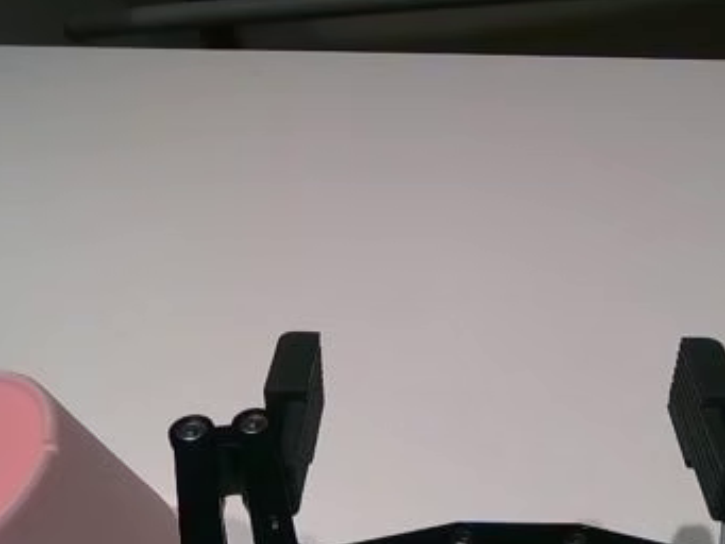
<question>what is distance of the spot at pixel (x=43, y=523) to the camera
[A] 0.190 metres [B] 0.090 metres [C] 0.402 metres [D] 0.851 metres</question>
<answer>A</answer>
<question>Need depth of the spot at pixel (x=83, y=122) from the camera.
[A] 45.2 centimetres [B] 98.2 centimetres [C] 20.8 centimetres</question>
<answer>A</answer>
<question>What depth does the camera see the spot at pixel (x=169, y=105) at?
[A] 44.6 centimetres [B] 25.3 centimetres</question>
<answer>A</answer>
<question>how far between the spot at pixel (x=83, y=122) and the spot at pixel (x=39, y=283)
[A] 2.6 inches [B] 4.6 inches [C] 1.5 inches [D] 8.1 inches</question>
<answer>B</answer>
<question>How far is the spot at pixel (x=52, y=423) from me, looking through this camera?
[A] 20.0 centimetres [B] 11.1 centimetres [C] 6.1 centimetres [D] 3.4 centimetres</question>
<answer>A</answer>
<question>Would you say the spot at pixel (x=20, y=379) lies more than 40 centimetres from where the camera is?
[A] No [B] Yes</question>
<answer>A</answer>
